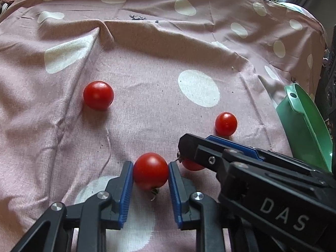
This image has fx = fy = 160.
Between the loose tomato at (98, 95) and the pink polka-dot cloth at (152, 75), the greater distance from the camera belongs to the pink polka-dot cloth.
